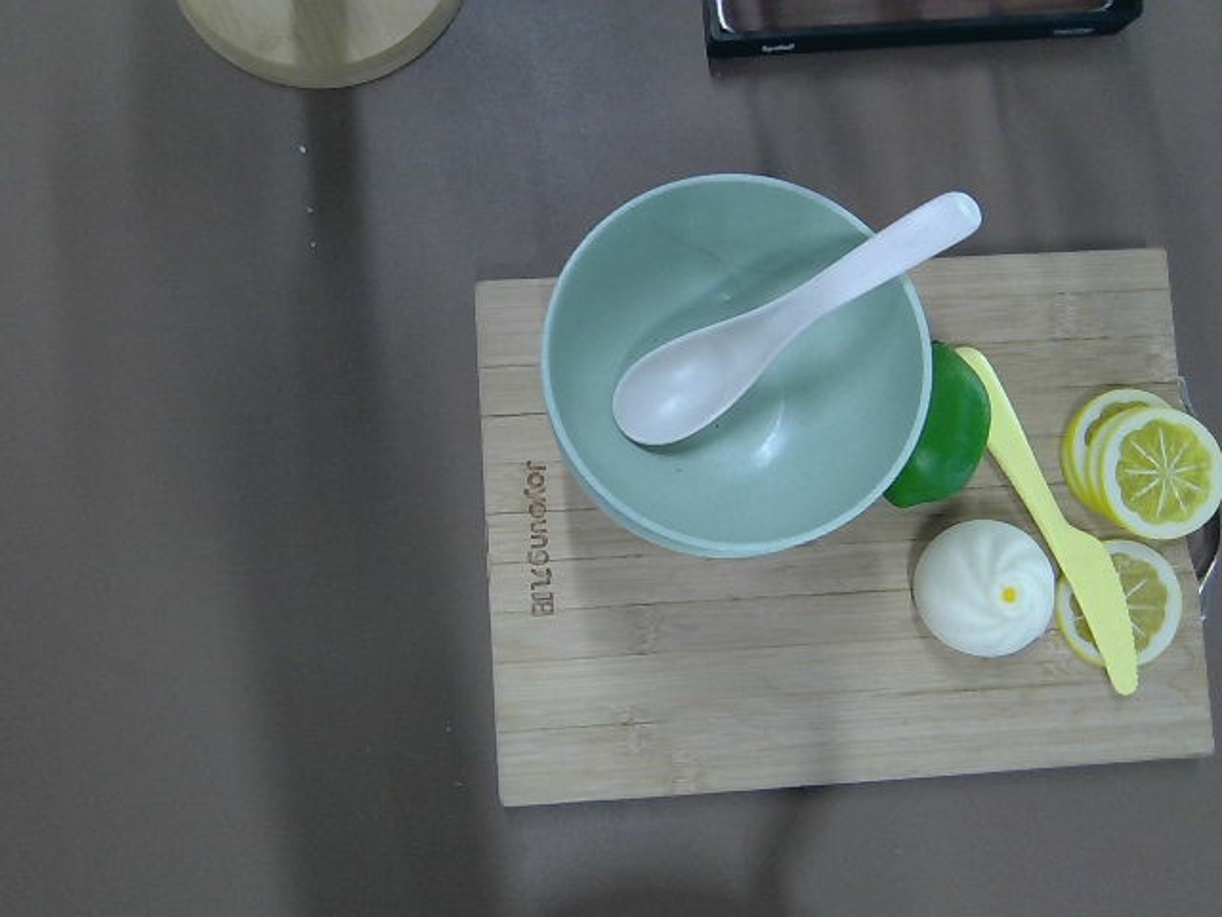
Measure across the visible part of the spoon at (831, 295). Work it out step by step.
Physical span: about 14.9 cm
Endpoints: (618, 424), (978, 208)
Span in the image = sqrt((978 - 618)^2 + (424 - 208)^2) = 420 px
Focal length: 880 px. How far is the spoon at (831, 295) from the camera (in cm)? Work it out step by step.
Depth = focal length * physical span / span in the image = 880 * 14.9 / 420 = 31.2 cm
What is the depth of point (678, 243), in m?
0.34
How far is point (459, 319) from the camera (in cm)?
41.8
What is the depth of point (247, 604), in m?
0.40
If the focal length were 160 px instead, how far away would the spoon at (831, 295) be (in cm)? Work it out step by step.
Depth = focal length * physical span / span in the image = 160 * 14.9 / 420 = 5.7 cm
